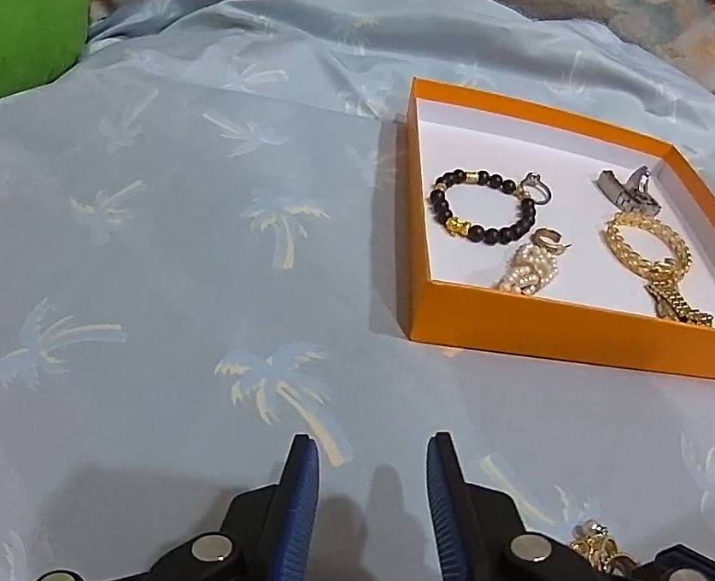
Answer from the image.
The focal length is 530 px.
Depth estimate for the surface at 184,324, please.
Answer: about 7.4 inches
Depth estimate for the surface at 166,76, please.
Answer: about 12.8 inches
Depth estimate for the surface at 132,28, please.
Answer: about 17.0 inches
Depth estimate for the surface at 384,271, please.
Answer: about 9.0 inches
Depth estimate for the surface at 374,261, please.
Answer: about 9.1 inches
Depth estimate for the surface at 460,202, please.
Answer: about 10.9 inches
